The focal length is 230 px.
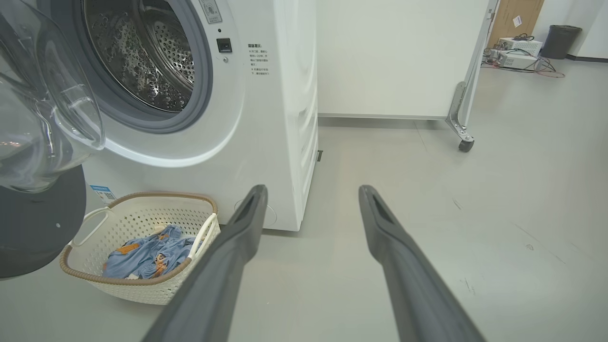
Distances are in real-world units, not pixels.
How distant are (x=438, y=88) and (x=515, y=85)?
116.2 cm

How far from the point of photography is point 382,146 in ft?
3.40

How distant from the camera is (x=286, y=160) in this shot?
491mm

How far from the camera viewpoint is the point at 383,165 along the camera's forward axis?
0.93 metres

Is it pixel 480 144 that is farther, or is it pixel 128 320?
pixel 480 144

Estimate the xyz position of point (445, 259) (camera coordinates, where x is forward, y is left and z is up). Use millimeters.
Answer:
(595, -364, -187)

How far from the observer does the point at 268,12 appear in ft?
1.09

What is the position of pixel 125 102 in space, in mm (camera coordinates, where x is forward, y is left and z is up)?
(528, 404, 189)

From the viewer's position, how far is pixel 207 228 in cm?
48.7

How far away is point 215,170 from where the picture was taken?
53.4 cm

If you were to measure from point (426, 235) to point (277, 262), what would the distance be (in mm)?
419

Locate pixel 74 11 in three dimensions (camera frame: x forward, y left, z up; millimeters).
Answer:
(431, 445, 339)

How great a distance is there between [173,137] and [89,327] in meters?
0.46

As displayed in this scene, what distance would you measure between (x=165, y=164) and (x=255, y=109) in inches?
11.10

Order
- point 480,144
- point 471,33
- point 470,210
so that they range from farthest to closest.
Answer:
1. point 480,144
2. point 471,33
3. point 470,210

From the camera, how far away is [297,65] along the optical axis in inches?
19.29

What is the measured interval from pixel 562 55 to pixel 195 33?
10.998 feet

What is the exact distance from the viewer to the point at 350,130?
116.6 centimetres

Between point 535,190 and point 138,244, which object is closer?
point 138,244

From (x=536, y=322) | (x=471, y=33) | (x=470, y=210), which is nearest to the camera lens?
(x=536, y=322)

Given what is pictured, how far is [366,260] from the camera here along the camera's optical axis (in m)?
0.60

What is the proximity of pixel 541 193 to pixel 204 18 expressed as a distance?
1072mm
